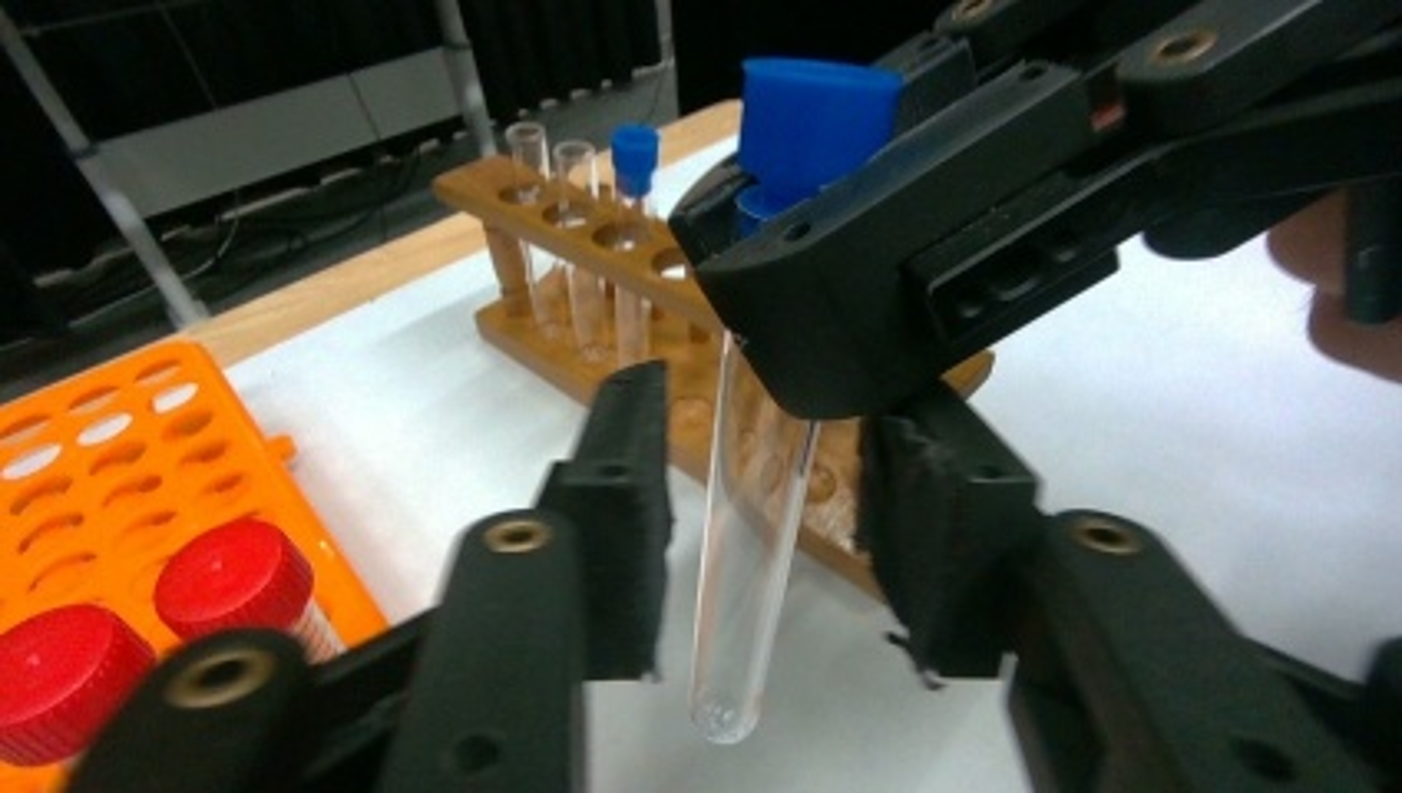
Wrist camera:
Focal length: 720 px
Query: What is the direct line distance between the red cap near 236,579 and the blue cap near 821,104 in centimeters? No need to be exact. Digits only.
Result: 11
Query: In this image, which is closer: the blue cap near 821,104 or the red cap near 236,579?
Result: blue cap
